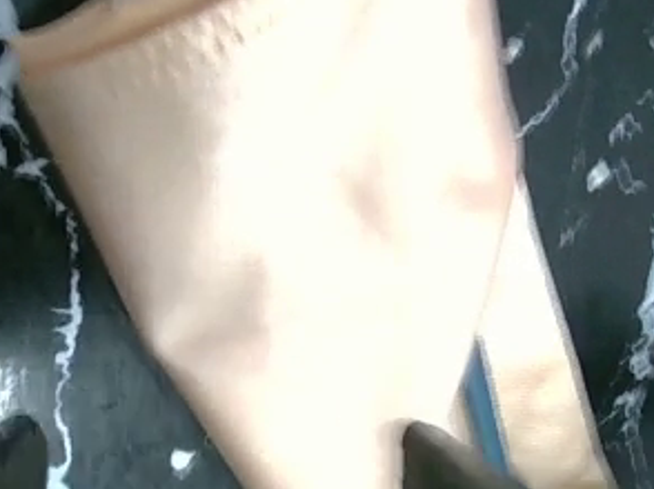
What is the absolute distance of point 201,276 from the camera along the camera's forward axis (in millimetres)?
167

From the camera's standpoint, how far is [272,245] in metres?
0.17

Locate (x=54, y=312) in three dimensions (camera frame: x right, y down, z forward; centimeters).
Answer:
(-5.6, 1.4, 17.2)

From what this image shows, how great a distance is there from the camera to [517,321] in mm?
219

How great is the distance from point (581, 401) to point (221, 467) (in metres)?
0.10

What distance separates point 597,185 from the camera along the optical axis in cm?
24.9

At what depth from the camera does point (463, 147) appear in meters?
0.18

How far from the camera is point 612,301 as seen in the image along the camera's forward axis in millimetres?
265

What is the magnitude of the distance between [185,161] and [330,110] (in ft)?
0.09

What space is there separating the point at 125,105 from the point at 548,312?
4.99 inches

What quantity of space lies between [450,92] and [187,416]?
0.298 feet

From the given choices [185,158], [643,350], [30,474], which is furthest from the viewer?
[643,350]

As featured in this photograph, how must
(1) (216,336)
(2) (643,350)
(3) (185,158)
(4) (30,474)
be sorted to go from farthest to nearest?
(2) (643,350) > (1) (216,336) > (3) (185,158) > (4) (30,474)

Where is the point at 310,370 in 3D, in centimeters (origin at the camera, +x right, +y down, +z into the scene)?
(-0.4, 2.7, 18.4)

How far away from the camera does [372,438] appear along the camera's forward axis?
0.20 meters

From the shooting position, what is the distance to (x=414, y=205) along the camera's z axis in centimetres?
18.1

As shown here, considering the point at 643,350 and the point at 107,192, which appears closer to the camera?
the point at 107,192

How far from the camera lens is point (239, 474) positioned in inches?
7.72

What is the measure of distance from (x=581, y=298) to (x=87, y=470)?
0.15m

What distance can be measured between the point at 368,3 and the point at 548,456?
0.471 ft

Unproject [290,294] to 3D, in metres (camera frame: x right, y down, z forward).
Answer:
(-0.008, 0.010, 0.176)

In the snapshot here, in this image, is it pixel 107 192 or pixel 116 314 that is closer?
pixel 107 192
